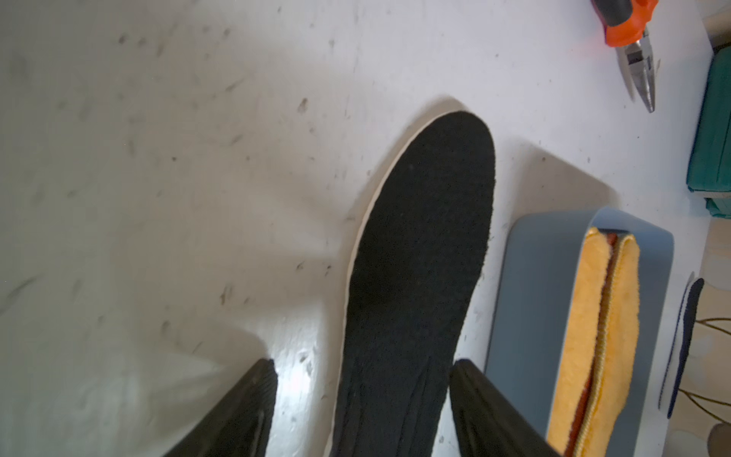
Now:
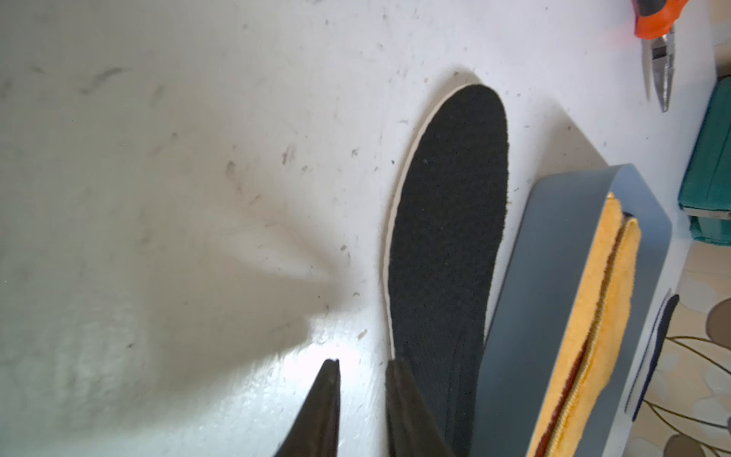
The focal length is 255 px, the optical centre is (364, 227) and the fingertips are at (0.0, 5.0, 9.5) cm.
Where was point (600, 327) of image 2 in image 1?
[604, 358]
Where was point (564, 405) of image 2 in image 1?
[577, 439]
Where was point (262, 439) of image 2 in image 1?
out of view
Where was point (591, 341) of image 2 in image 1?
[597, 373]
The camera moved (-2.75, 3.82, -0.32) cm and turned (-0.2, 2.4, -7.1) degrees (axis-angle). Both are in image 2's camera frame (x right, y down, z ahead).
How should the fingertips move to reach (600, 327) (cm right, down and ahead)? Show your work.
Same point in image 1: (604, 358)
Lens distortion: small
Without the rotation = (604, 358) rotated by (0.2, -2.4, 7.1) degrees = (567, 379)
Shift in y = 379 - 327 = 52 px
Pixels from centre = 379 - 227 = 152 px
Depth = (focal length * move down - pixels from centre * move ahead) / shift = (255 * 3.82 - 152 * (-0.32)) / 52 = (974.1 - (-48.64)) / 52 = 1022.74 / 52 = 19.7 cm
Right of the camera ~ 18.3 cm
Down from the camera ~ 7.2 cm
From the fingertips = (right, down, depth) - fingertips = (18.3, 7.2, 19.7) - (0.0, 5.0, 9.5) = (18.3, 2.2, 10.2) cm
Between the fingers? no
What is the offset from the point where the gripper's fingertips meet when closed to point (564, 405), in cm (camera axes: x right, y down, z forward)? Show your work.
Same point in image 1: (577, 439)
Lens distortion: small
Without the rotation = (577, 439) rotated by (0.2, -2.4, 7.1) degrees = (532, 454)
Shift in y = 454 - 405 = 49 px
Pixels from centre = 454 - 227 = 227 px
Depth = (focal length * move down - pixels from centre * move ahead) / shift = (255 * 3.82 - 227 * (-0.32)) / 49 = (974.1 - (-72.64)) / 49 = 1046.74 / 49 = 21.4 cm
Right of the camera ~ 16.9 cm
Down from the camera ~ 14.1 cm
From the fingertips = (right, down, depth) - fingertips = (16.9, 14.1, 21.4) - (0.0, 5.0, 9.5) = (16.9, 9.1, 11.9) cm
Between the fingers? no
